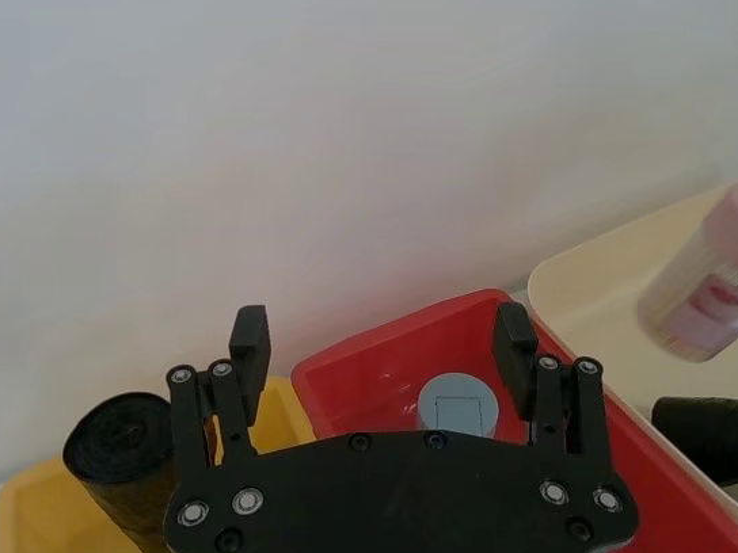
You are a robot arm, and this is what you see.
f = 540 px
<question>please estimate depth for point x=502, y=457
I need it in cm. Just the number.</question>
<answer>11.6</answer>
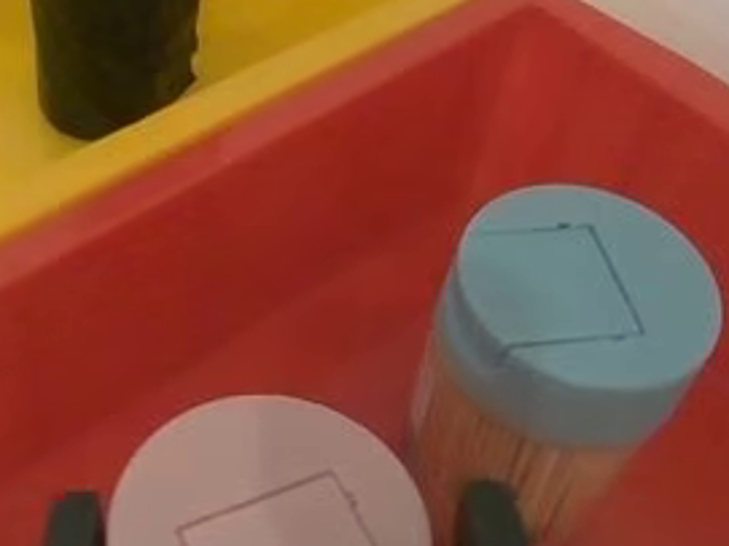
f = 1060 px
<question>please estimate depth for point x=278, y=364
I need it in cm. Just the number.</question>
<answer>27.6</answer>
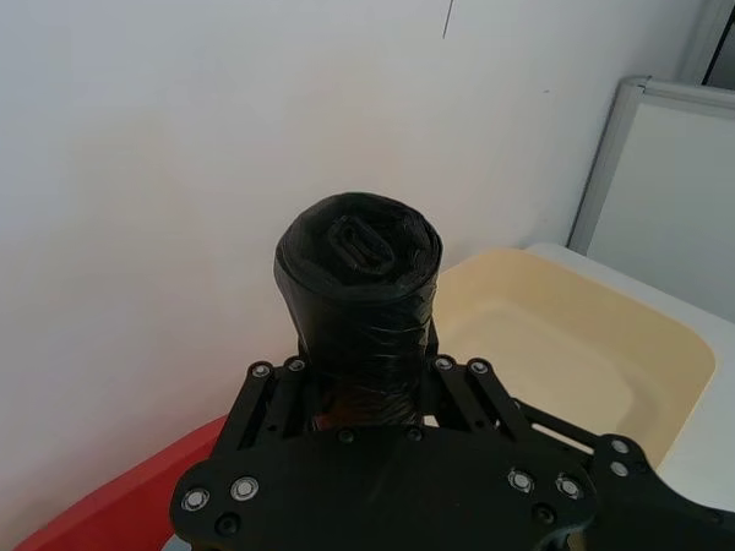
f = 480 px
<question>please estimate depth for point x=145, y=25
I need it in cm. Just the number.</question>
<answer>25.0</answer>
